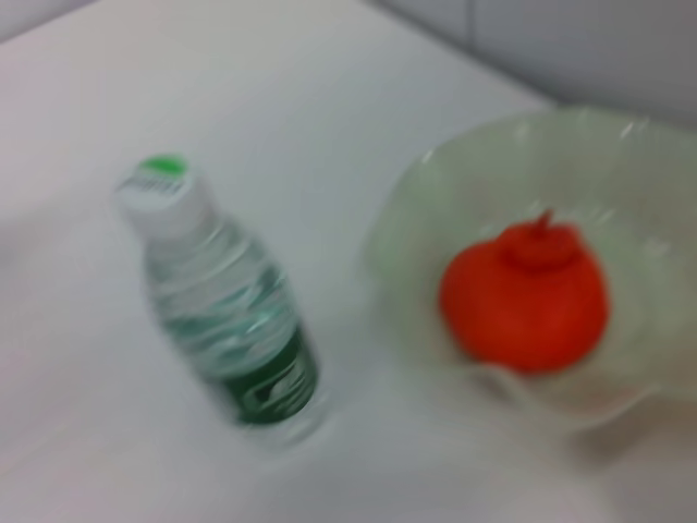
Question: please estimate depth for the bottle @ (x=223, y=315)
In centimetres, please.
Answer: 27.6

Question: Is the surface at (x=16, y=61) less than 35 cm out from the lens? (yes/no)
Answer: no

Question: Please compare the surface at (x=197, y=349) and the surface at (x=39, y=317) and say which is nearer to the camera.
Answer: surface at (x=197, y=349)

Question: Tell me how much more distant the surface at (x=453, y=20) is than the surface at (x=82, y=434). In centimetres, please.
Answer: 19.0

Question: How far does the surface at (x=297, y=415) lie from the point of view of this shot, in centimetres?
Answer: 34.2

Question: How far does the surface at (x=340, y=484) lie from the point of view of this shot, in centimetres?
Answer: 34.0

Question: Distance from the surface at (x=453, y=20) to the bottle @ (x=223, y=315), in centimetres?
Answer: 40.3

